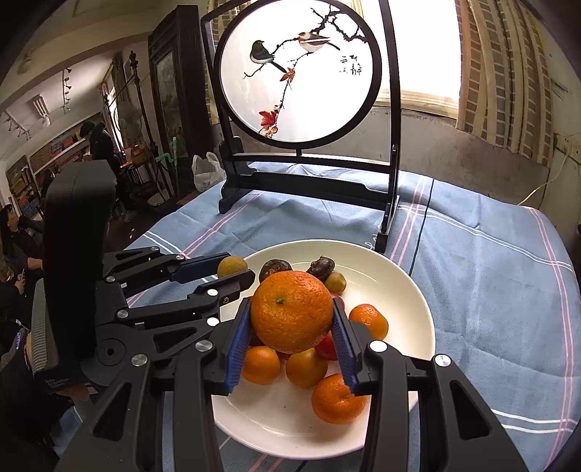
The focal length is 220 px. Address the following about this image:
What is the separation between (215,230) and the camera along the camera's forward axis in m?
0.414

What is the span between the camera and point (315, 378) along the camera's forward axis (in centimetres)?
16.5

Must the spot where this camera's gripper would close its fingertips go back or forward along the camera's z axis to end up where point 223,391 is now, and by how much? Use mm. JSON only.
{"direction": "back", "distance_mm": 68}

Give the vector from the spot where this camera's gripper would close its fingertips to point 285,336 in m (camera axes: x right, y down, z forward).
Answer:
(-0.004, 0.005, -0.031)

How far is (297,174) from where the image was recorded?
0.411 m

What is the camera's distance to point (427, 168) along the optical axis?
2.709 ft

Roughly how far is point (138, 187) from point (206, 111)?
2.242 metres

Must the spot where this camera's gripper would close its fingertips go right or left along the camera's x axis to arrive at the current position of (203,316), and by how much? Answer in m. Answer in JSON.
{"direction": "left", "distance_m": 0.053}

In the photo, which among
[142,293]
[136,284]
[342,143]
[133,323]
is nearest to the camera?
[133,323]

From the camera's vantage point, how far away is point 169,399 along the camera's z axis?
0.174m

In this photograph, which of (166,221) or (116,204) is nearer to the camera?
(166,221)

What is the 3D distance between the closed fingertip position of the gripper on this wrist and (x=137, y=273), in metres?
0.115

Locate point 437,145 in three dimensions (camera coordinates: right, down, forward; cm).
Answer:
(62.1, -43.8, 73.7)

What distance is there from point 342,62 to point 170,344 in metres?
0.378

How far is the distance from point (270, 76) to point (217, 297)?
356mm

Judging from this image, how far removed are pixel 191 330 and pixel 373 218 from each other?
35.3 cm

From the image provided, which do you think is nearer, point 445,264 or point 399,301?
point 399,301

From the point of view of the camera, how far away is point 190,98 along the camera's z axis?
1123mm

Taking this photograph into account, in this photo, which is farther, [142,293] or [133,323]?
[142,293]

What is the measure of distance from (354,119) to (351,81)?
0.063 meters

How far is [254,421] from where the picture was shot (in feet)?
0.510

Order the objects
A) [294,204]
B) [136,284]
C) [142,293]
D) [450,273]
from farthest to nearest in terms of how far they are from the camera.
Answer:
[294,204], [142,293], [450,273], [136,284]

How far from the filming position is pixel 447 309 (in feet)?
0.721

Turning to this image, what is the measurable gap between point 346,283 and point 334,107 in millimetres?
262

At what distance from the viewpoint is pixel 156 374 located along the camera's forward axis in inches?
2.36

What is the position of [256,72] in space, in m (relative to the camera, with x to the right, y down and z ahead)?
(-0.061, -0.301, 0.295)

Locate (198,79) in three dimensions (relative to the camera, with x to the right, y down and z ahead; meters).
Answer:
(-0.624, -1.116, 1.076)
